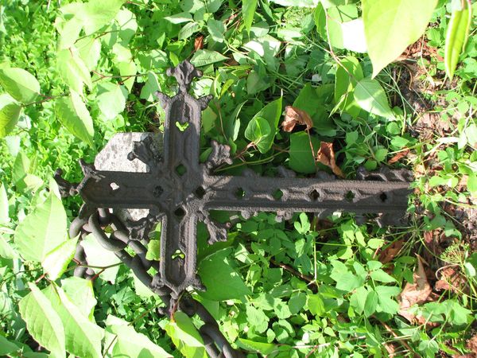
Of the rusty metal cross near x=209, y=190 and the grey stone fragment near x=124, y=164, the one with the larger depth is the grey stone fragment.
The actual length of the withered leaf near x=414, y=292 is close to 0.4 feet.
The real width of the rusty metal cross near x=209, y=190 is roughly 1.2 feet.
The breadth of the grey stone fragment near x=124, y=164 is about 0.6 feet.
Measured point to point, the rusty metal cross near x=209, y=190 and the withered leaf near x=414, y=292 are 1.3 feet apart.
